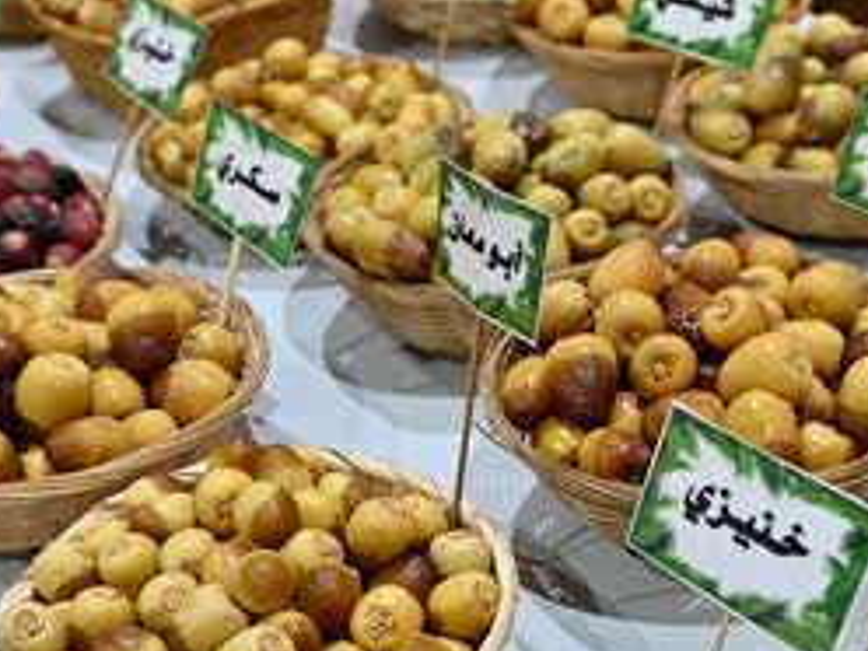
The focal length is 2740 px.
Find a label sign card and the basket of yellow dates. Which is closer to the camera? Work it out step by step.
Label sign card: at (757, 533), depth ≈ 106.1 cm
Basket of yellow dates: at (715, 365), depth ≈ 126.0 cm
Compare the depths: 106.1 < 126.0
Closer to the camera: label sign card
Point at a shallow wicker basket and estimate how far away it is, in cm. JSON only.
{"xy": [628, 495], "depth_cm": 119.4}
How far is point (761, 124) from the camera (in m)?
1.499
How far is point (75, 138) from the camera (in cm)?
167.5
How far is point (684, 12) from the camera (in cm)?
147.3
